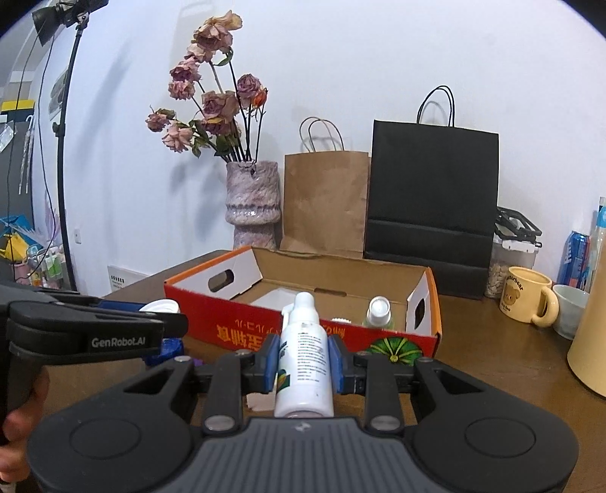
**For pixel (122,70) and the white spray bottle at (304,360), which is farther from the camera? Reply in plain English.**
That would be pixel (122,70).

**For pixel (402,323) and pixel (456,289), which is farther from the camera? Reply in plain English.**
That would be pixel (456,289).

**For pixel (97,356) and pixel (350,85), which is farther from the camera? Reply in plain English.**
That would be pixel (350,85).

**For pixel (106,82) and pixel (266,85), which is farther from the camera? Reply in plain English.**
That would be pixel (106,82).

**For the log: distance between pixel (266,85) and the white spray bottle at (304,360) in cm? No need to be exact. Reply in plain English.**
76 centimeters

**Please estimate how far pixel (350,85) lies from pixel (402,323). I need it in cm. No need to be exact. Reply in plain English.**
Straight line: 55 centimeters.

